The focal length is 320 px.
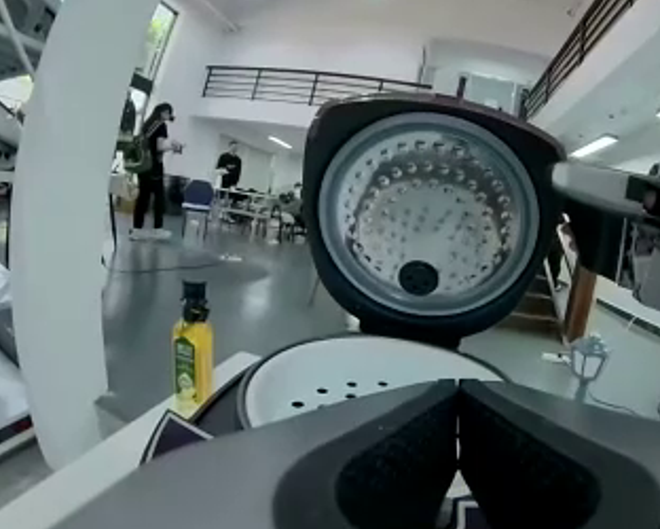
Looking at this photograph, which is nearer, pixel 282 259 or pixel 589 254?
pixel 589 254

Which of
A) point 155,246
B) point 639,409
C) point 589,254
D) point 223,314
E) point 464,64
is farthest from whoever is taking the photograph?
point 464,64

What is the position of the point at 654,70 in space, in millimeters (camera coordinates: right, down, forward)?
(2524, -1601, 1404)

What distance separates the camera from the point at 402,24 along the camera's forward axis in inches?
229.56

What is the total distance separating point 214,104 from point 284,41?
2.18 metres

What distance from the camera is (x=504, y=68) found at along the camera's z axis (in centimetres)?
563.3

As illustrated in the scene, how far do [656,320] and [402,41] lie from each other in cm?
706.0

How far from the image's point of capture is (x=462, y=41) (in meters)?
5.50

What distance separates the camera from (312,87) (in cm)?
663.1

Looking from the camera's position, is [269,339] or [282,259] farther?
[282,259]

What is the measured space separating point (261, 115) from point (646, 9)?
7211 mm

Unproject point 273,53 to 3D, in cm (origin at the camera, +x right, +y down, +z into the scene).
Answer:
(-159.3, -476.7, 686.2)

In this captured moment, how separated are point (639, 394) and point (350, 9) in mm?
8306

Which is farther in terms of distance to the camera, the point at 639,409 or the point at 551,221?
the point at 639,409

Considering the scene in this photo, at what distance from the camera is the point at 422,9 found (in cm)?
558.0

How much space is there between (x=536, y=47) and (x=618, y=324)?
599.8 centimetres

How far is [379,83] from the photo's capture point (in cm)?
618.7

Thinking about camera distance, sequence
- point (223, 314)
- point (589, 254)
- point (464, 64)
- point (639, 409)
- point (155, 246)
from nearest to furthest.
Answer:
point (589, 254) → point (639, 409) → point (223, 314) → point (155, 246) → point (464, 64)

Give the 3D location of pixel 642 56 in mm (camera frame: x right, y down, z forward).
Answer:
(2147, -1541, 1271)

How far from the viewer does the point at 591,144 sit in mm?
3047

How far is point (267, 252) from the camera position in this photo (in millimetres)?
4682

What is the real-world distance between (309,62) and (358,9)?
163.8 cm

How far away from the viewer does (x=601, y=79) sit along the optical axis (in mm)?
1812
